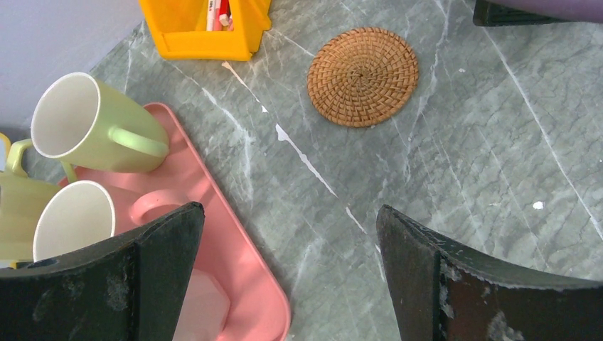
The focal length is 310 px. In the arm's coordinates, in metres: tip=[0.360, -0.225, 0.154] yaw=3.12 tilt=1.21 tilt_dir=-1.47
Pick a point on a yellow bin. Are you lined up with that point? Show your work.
Yellow bin: pixel (176, 17)
Where the gripper would land if it went straight down: (338, 237)
Offset right in the image ≈ -0.176 m
Offset up in the image ≈ 0.250 m
Image right, in the arm's axes = (cos(yaw), sin(yaw)) = (cos(3.12), sin(3.12)) = (-1.000, 0.022)
Image up, in the arm's axes = (-sin(yaw), cos(yaw)) = (-0.022, -1.000)
Move = offset right × image right + offset up × image up = -0.176 × (-1.000, 0.022) + 0.250 × (-0.022, -1.000) = (0.170, -0.254) m
Goal = tip + move = (0.360, -0.225) + (0.170, -0.254) = (0.530, -0.479) m
Length of the move = √(0.170² + (-0.254)²) = 0.306 m
Lined up (within 0.02 m)? 0.306 ≥ 0.02, so no
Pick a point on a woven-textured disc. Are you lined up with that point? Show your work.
Woven-textured disc: pixel (363, 74)
Where the gripper would land if it went straight down: (338, 237)
Offset right in the image ≈ 0.031 m
Offset up in the image ≈ 0.154 m
Image right, in the arm's axes = (cos(yaw), sin(yaw)) = (cos(3.12), sin(3.12)) = (-1.000, 0.022)
Image up, in the arm's axes = (-sin(yaw), cos(yaw)) = (-0.022, -1.000)
Move = offset right × image right + offset up × image up = 0.031 × (-1.000, 0.022) + 0.154 × (-0.022, -1.000) = (-0.034, -0.153) m
Goal = tip + move = (0.360, -0.225) + (-0.034, -0.153) = (0.326, -0.378) m
Length of the move = √((-0.034)² + (-0.153)²) = 0.157 m
Lined up (within 0.02 m)? 0.157 ≥ 0.02, so no
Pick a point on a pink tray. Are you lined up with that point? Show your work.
Pink tray: pixel (229, 258)
Where the gripper would land if it went straight down: (338, 237)
Offset right in the image ≈ -0.107 m
Offset up in the image ≈ -0.020 m
Image right, in the arm's axes = (cos(yaw), sin(yaw)) = (cos(3.12), sin(3.12)) = (-1.000, 0.022)
Image up, in the arm's axes = (-sin(yaw), cos(yaw)) = (-0.022, -1.000)
Move = offset right × image right + offset up × image up = -0.107 × (-1.000, 0.022) + (-0.020) × (-0.022, -1.000) = (0.107, 0.018) m
Goal = tip + move = (0.360, -0.225) + (0.107, 0.018) = (0.467, -0.207) m
Length of the move = √(0.107² + 0.018²) = 0.109 m
Lined up (within 0.02 m)? 0.109 ≥ 0.02, so no
